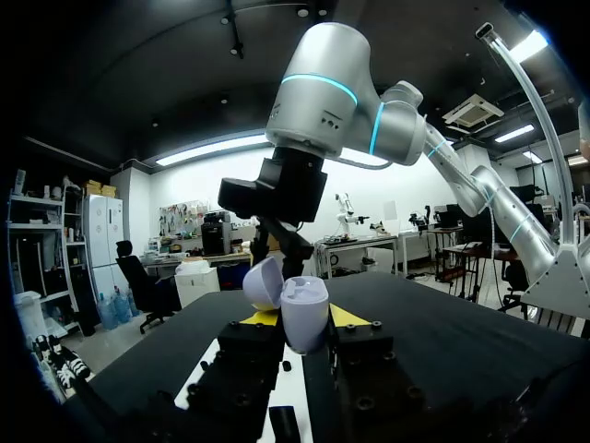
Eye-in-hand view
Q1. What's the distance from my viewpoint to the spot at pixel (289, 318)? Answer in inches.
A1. Seen from the camera, the spot at pixel (289, 318) lies at a depth of 3.6 inches.

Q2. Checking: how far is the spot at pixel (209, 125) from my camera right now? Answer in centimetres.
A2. The spot at pixel (209, 125) lies at roughly 269.1 centimetres from the camera.

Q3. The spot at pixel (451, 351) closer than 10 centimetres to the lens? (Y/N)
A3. N

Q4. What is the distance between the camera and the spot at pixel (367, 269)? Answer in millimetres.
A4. From the viewpoint of this photo, the spot at pixel (367, 269) is 2947 millimetres away.

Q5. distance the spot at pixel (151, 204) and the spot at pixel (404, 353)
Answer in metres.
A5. The direct distance between the spot at pixel (151, 204) and the spot at pixel (404, 353) works out to 4.316 metres.

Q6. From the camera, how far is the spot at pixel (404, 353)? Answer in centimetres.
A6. The distance from the camera to the spot at pixel (404, 353) is 21.3 centimetres.

